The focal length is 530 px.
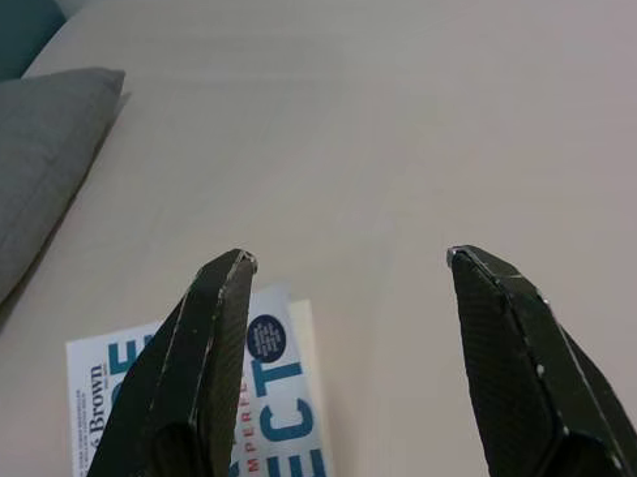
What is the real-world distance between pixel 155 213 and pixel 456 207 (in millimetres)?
311

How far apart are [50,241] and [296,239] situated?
11.91 inches

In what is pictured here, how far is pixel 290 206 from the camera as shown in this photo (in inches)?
20.49

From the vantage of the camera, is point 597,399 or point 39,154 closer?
point 597,399

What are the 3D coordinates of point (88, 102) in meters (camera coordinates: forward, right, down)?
(0.660, -0.295, -0.174)

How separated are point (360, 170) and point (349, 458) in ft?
0.895

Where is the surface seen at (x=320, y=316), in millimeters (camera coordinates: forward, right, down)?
(436, 1, 63)

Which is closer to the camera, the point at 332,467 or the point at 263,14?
the point at 332,467

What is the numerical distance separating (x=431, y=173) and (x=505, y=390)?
44.2 centimetres

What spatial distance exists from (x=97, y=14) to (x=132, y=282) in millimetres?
620

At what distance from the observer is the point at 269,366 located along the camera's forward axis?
0.383 meters

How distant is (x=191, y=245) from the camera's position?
1.712 ft

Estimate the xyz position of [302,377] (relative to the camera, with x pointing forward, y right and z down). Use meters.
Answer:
(0.373, -0.012, 0.097)

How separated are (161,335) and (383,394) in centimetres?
33.4

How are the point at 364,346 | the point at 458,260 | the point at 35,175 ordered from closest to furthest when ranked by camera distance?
the point at 458,260, the point at 364,346, the point at 35,175

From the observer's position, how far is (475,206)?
0.474 m

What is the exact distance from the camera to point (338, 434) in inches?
14.93

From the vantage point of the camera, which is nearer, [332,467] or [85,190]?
[332,467]

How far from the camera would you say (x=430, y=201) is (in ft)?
1.599

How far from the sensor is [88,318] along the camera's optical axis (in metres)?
0.509

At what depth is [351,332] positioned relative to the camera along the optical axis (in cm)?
42.1

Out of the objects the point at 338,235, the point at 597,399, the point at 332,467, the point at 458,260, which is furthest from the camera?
the point at 338,235

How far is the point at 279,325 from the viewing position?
384mm
